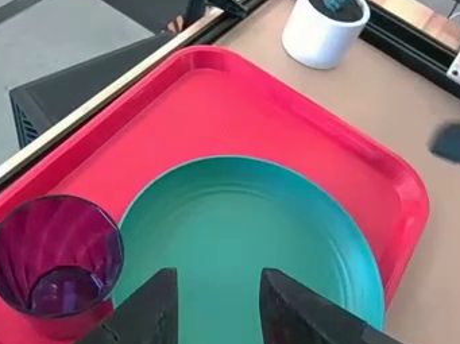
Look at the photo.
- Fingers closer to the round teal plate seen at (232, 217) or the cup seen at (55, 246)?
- The cup.
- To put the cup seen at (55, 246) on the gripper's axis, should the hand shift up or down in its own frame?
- Down.
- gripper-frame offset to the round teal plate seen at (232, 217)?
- Right 4.3 cm / down 10.6 cm / forward 32.7 cm.
